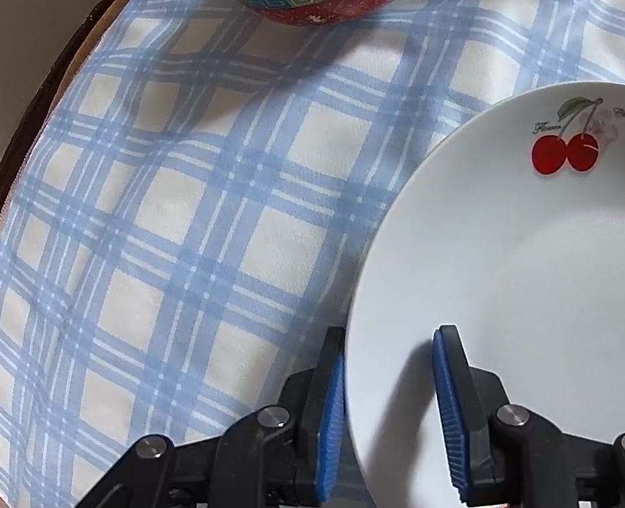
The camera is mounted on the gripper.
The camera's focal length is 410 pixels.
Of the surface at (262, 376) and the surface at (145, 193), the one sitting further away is the surface at (145, 193).
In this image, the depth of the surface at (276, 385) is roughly 0.15 meters.
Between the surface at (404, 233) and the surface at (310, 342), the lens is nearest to the surface at (404, 233).
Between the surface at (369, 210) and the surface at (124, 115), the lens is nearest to the surface at (369, 210).
